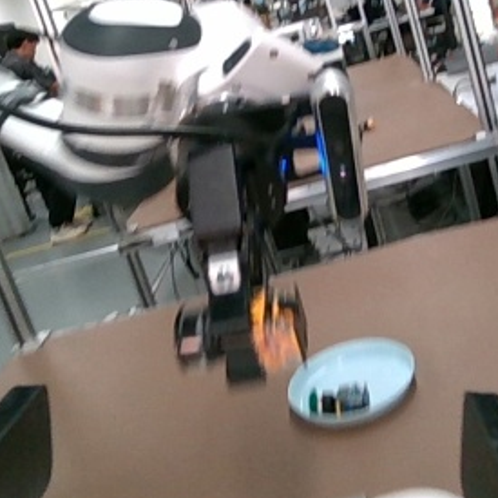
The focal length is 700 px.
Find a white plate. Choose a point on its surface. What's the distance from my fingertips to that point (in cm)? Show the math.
Where the fingertips would meet: pixel (262, 406), depth ≈ 16.4 cm
White plate: pixel (379, 364), depth ≈ 100.3 cm
Ahead = object depth - fingertip depth = 100.3 - 16.4 = 83.9 cm
Right of the fingertips ≈ 11.2 cm
Down from the fingertips ≈ 24.6 cm
Total distance = √(ahead² + right² + down²) = √(83.9² + 11.2² + 24.6²) = 88.1 cm
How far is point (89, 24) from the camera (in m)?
0.49
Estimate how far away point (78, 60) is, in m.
0.48
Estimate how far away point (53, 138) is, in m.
0.52
